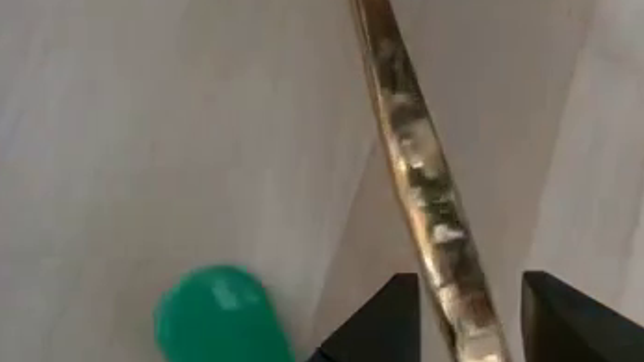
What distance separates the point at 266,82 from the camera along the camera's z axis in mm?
139

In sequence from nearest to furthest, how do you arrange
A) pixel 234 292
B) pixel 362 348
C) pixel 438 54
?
1. pixel 362 348
2. pixel 234 292
3. pixel 438 54

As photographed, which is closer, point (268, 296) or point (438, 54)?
point (268, 296)

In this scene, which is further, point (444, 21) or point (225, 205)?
point (444, 21)

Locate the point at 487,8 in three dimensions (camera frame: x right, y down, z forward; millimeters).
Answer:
(44, -46, 160)

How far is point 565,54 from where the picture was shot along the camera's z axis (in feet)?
0.541

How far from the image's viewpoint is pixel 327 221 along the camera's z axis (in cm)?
13.7

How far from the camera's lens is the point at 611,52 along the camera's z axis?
0.170m

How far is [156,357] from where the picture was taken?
12.3 cm

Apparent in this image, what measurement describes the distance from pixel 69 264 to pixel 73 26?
47 mm

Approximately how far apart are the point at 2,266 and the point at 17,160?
0.020m

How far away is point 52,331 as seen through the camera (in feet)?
0.393

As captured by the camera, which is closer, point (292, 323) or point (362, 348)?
point (362, 348)

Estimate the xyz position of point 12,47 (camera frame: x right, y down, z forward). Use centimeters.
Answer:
(-5.8, -2.5, 12.6)

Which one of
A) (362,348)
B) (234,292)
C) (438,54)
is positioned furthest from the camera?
(438,54)

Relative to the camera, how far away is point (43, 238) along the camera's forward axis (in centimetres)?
12.2

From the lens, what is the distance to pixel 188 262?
12.8 cm

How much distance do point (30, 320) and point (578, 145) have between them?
13.6 centimetres

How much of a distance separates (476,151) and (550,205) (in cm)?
2.6

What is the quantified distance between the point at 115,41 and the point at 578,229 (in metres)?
0.121

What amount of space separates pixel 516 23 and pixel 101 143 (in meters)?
0.108

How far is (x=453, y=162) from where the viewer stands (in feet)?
0.491

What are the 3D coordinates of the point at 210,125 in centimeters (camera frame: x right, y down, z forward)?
(-2.3, -1.2, 13.4)
